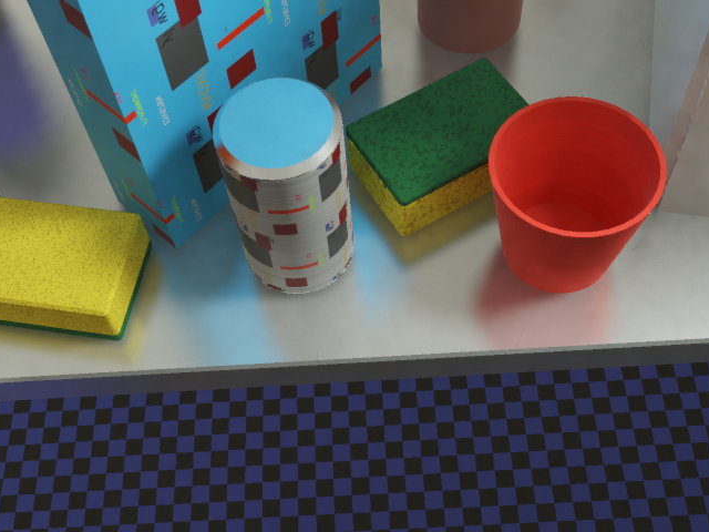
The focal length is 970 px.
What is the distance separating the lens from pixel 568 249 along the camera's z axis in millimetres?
507

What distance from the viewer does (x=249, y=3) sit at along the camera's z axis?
1.684ft

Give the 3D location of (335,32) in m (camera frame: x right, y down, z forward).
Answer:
(-0.012, -0.142, 0.593)

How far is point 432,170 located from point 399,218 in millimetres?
35

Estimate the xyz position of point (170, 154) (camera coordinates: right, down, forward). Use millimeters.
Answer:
(-102, -62, 536)

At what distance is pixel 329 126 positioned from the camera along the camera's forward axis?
48.4cm

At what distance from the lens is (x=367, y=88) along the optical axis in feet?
2.150

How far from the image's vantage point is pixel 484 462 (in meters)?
1.457

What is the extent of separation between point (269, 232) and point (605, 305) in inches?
7.83

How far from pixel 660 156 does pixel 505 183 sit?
0.086 meters

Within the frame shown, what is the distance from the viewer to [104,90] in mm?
480

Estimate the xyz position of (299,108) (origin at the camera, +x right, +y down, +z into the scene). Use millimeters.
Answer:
(-28, -80, 492)

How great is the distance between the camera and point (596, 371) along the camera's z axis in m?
1.523

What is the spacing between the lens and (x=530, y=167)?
0.568 meters

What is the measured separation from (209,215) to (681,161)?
11.04 inches

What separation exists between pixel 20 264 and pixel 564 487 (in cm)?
105.9

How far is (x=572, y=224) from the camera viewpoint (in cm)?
58.7

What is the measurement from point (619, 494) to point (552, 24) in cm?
93.2
